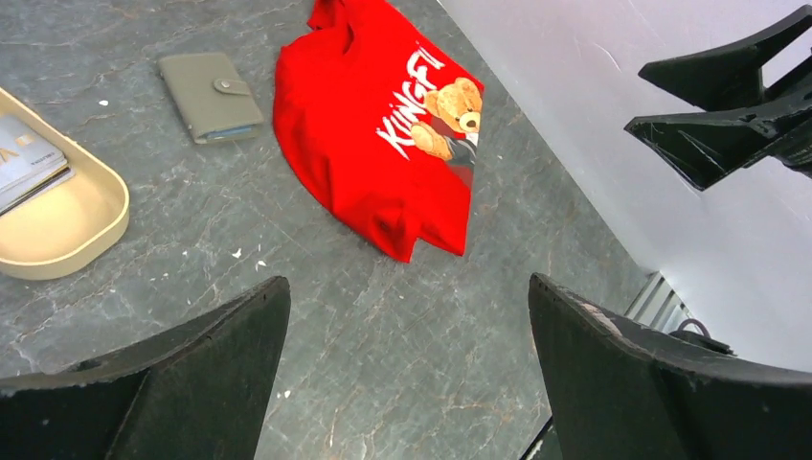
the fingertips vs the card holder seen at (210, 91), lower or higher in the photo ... lower
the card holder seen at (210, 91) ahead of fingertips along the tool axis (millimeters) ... 326
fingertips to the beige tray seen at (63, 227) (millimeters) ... 348
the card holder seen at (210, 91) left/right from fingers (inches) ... left by 8.6
